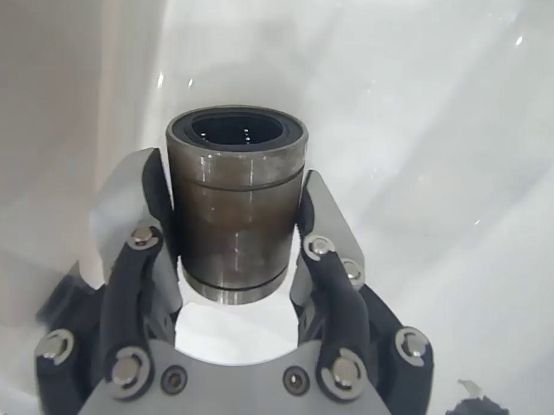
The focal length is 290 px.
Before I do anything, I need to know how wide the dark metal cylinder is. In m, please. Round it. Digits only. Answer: 0.05
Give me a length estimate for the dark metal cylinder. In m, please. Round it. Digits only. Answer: 0.08
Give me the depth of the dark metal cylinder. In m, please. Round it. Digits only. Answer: 0.09
